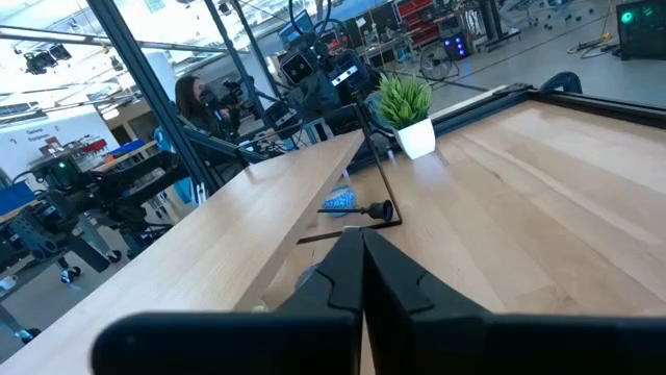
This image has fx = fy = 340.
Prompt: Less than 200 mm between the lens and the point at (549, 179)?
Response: no

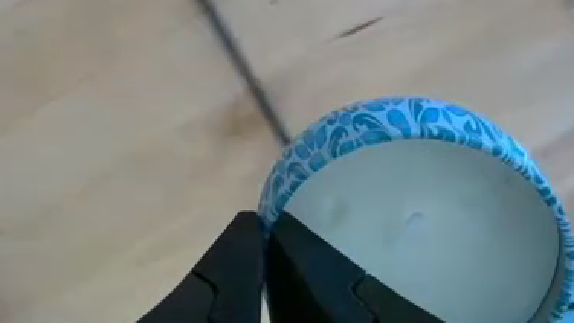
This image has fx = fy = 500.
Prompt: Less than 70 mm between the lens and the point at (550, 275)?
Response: no

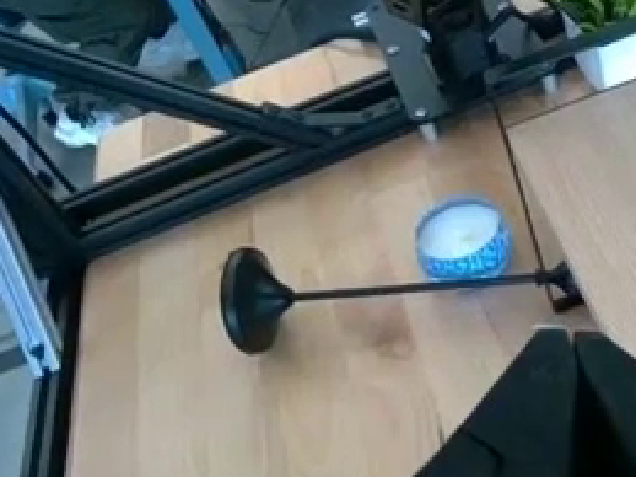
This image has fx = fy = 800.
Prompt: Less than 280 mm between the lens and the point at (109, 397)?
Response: no

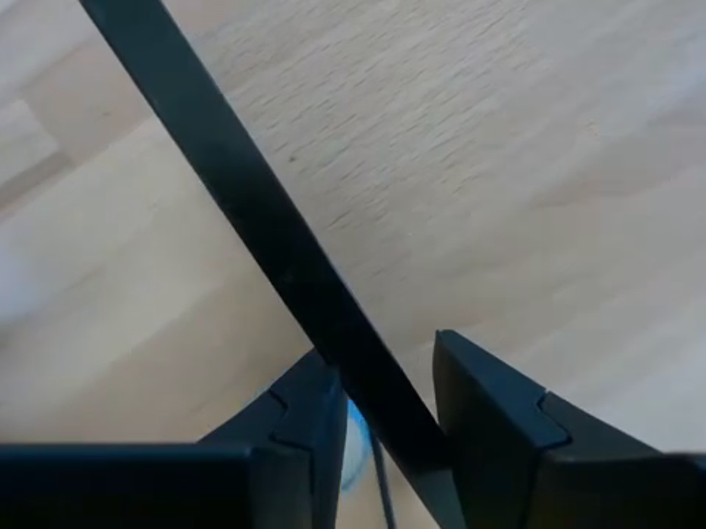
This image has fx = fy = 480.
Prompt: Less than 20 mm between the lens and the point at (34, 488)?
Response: no

